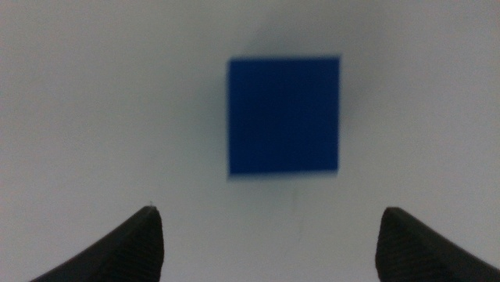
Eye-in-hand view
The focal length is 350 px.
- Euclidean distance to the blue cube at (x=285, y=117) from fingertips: 2in
